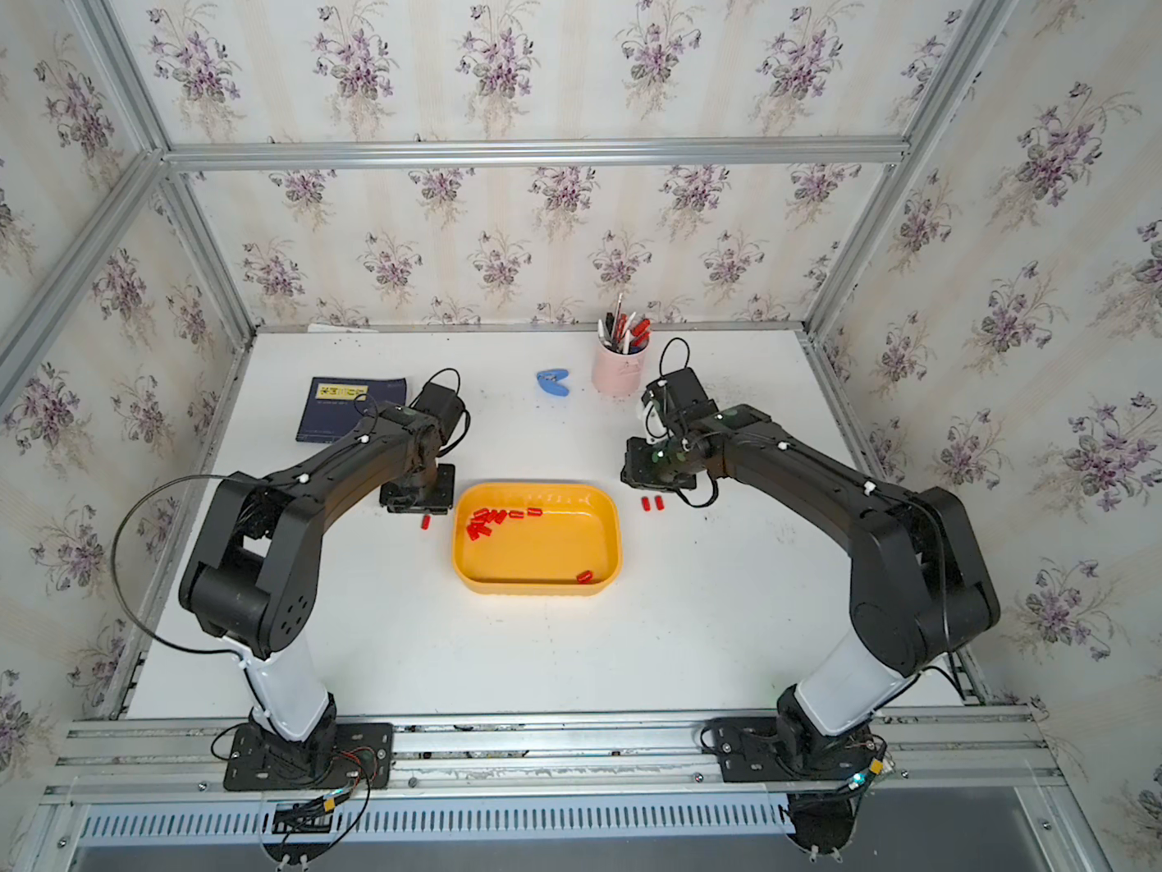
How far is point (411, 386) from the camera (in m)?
1.117
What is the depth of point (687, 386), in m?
0.742
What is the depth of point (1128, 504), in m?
0.685
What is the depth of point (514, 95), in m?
0.929
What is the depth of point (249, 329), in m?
1.243
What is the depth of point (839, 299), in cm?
119.4
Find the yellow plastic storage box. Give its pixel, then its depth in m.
(510, 540), 0.932 m
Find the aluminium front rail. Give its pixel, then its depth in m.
(932, 753), 0.758 m
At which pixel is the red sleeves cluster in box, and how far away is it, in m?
(478, 527), 0.945 m
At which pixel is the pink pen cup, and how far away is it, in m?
(614, 374), 1.068 m
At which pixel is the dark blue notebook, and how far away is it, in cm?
(336, 408), 107.8 cm
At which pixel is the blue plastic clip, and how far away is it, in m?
(550, 379), 1.124 m
